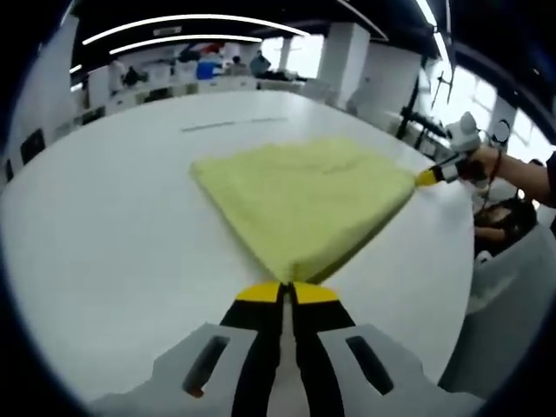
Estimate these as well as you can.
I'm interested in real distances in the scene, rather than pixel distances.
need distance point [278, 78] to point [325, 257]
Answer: about 288.6 cm
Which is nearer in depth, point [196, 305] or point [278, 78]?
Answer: point [196, 305]
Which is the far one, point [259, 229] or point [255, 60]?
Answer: point [255, 60]
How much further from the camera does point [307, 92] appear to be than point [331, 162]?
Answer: about 195.1 cm
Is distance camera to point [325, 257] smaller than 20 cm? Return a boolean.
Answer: true
